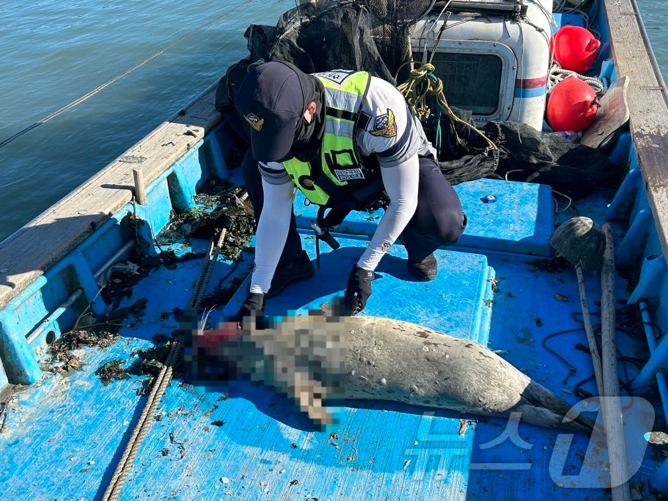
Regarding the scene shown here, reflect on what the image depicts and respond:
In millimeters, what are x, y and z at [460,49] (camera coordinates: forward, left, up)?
(4488, -1012, 1604)

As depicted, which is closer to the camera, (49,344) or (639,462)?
(639,462)

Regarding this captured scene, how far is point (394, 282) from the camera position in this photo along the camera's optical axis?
362 cm

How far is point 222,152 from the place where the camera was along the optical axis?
5.18 m

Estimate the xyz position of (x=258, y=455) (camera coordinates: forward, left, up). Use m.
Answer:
(2.75, 0.37, -1.00)

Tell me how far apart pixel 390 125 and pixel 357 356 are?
3.94 ft

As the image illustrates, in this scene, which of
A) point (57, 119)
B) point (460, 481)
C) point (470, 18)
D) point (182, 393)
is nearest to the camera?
point (460, 481)

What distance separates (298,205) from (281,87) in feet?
6.50

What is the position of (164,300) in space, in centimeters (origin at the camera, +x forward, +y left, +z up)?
(377, 114, -33)

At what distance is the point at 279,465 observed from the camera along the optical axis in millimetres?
2701

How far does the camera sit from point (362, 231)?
13.5ft

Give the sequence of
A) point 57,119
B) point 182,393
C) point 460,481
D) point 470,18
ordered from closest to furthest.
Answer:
1. point 460,481
2. point 182,393
3. point 470,18
4. point 57,119

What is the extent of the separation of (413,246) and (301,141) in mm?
1106

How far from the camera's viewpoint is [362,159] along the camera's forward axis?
10.0ft

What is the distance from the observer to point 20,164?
7.54 metres

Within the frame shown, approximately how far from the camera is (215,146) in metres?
4.99

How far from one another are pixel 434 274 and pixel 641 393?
1.32 m

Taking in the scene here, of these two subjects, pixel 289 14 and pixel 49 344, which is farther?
pixel 289 14

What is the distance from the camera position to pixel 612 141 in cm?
486

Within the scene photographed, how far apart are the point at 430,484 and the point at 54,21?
1287 centimetres

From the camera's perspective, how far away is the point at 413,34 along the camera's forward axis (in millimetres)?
4535

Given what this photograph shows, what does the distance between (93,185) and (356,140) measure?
7.09 ft

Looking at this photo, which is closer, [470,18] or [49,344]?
[49,344]
